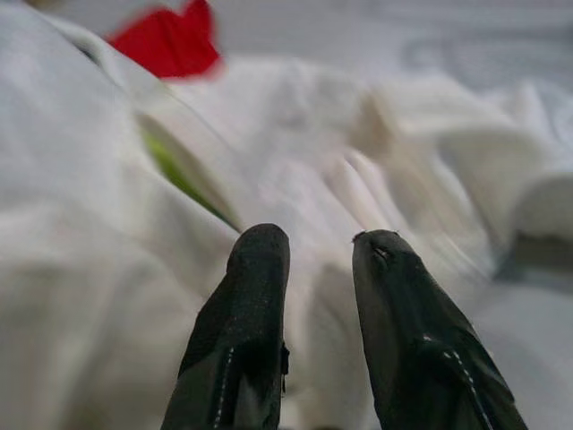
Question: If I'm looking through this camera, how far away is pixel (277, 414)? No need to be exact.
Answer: 7 centimeters

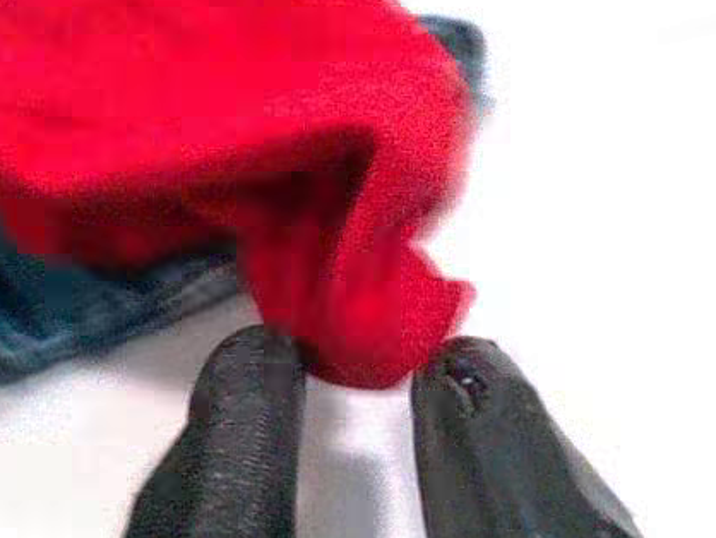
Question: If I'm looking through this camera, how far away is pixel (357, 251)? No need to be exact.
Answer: 9 centimeters

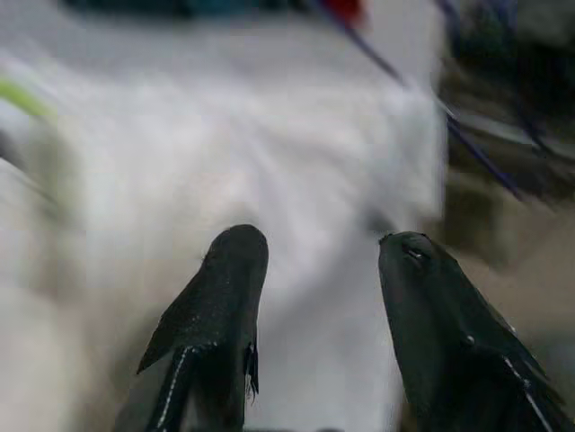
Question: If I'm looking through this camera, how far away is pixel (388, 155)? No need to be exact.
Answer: 30 centimeters

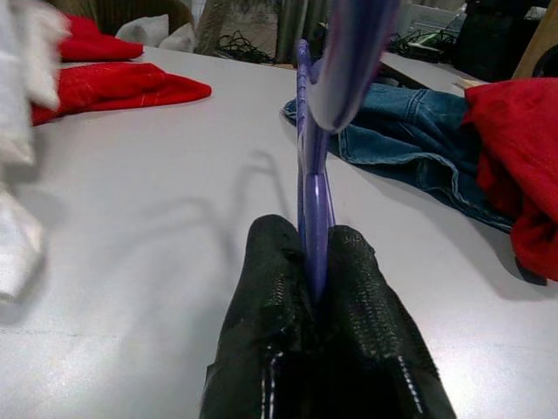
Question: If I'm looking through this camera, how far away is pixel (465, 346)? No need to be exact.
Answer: 18 centimeters

